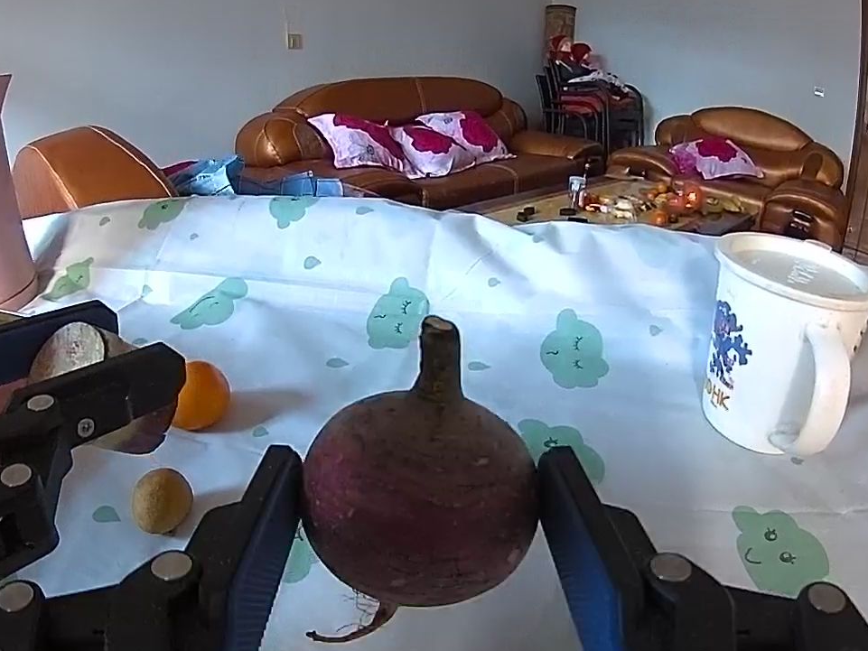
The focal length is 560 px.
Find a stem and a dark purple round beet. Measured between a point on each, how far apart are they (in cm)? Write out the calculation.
Stem: pixel (437, 384), depth ≈ 10.9 cm
Dark purple round beet: pixel (417, 485), depth ≈ 9.8 cm
Gap in the image plane ≈ 1.8 cm
Depth gap = 10.9 − 9.8 = 1.1 cm
Total distance = √(gap in the image plane² + depth gap²) = √(1.8² + 1.1²) = 2.1 cm
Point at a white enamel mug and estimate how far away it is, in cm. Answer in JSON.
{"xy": [794, 306], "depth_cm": 21.0}
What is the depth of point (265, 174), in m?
2.332
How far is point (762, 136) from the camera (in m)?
2.969
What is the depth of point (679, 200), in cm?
185.3
